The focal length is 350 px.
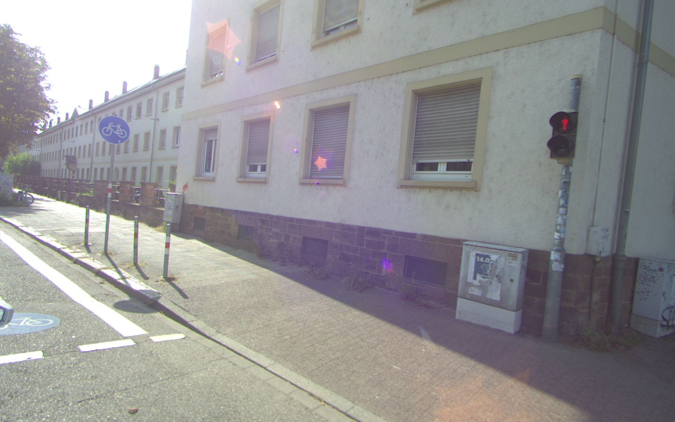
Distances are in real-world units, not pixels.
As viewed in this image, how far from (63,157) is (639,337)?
71.2 metres

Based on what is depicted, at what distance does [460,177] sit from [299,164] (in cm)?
380

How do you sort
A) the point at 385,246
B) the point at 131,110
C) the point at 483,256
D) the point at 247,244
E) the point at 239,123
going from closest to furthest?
the point at 483,256
the point at 385,246
the point at 247,244
the point at 239,123
the point at 131,110

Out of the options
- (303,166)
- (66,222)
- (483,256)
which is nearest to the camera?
(483,256)

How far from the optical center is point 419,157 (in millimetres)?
6210

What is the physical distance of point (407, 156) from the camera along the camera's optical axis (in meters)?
6.19

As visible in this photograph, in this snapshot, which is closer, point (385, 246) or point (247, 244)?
point (385, 246)

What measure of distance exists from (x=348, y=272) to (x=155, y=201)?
11413mm

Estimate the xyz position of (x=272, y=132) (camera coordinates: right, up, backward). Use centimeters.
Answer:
(-168, 216, -879)

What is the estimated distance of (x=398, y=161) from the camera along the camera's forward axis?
20.6ft

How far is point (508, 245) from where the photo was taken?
16.2 feet

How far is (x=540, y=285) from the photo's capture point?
15.3 ft

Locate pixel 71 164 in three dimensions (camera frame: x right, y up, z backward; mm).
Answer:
(-37160, 7540, -48187)

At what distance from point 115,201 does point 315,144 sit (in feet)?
44.9

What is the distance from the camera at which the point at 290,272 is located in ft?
23.2

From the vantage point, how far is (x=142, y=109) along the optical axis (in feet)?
106

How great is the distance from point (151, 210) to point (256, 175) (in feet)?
23.1

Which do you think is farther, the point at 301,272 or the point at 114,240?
the point at 114,240

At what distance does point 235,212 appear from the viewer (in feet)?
31.9

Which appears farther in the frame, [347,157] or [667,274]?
[347,157]

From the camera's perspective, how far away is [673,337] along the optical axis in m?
5.03

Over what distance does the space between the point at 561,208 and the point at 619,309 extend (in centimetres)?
170

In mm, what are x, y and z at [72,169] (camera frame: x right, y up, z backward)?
(-37489, 6857, -48812)
